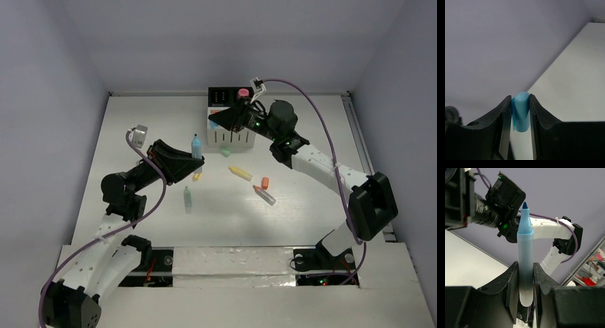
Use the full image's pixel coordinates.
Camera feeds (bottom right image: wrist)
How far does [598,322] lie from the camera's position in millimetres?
28

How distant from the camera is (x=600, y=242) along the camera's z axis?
77.5cm

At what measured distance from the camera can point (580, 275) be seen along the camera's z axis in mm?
1486

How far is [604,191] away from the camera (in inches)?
27.87

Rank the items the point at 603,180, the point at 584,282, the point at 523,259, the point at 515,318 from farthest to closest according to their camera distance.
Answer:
1. the point at 584,282
2. the point at 603,180
3. the point at 523,259
4. the point at 515,318

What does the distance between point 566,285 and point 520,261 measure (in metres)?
0.844

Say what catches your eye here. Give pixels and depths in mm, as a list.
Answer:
- blue highlighter [525,241]: 116 mm

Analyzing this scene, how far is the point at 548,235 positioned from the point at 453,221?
0.275 metres

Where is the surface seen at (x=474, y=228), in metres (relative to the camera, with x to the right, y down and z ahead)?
(-0.327, -0.128, 0.865)

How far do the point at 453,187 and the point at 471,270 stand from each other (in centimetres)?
50.3

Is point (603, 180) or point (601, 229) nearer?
point (603, 180)

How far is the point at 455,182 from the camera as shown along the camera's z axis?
214 mm

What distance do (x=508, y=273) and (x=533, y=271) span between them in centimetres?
2.6

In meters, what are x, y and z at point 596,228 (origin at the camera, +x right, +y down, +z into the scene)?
(0.436, -0.119, 0.775)

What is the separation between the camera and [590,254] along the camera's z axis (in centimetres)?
81.0

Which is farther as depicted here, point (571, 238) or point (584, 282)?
point (584, 282)

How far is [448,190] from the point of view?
20.7cm

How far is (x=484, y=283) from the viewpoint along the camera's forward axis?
24.57 inches
